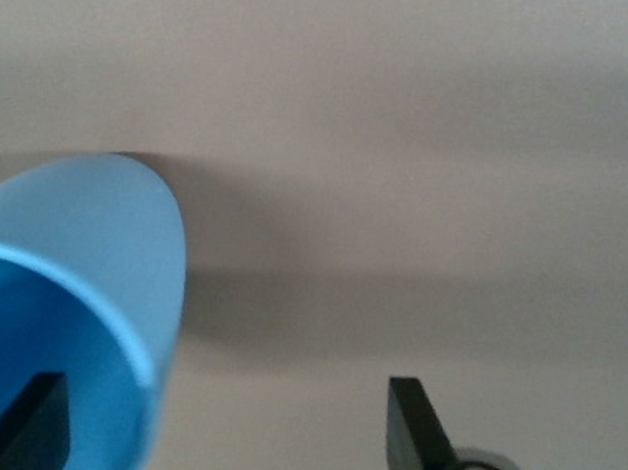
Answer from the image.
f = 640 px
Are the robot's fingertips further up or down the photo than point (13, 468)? up
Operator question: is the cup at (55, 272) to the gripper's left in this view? yes
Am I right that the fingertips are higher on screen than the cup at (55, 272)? no
